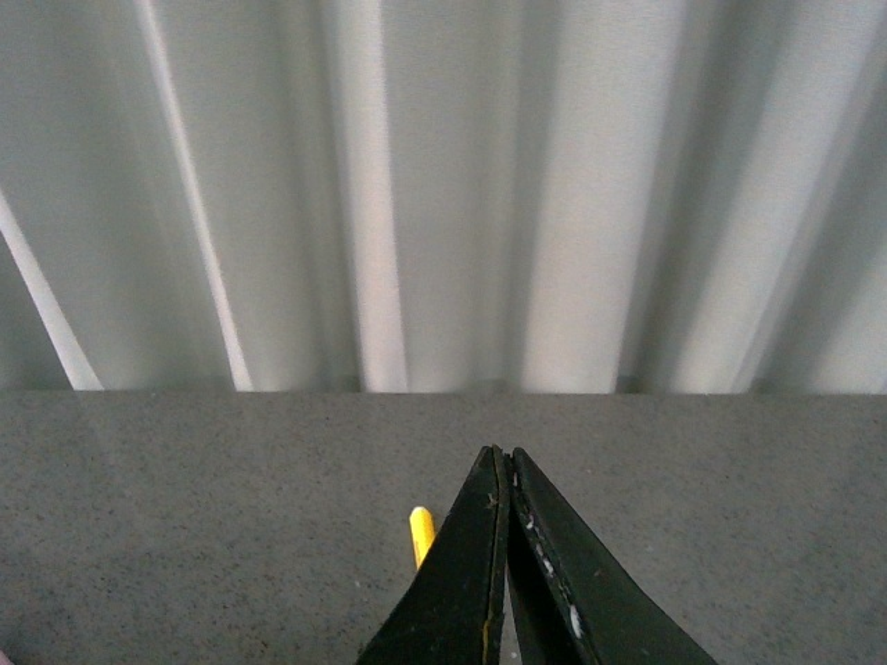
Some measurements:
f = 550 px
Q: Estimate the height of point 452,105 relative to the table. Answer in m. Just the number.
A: 0.273
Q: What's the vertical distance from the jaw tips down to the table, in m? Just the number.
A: 0.270
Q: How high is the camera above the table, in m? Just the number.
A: 0.342
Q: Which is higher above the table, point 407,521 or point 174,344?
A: point 174,344
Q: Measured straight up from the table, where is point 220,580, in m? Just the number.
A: 0.000
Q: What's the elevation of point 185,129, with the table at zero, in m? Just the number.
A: 0.262
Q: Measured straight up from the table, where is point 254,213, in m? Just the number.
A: 0.189
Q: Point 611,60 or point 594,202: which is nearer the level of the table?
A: point 594,202
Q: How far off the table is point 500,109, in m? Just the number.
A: 0.267
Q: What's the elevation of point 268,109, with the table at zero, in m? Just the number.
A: 0.270
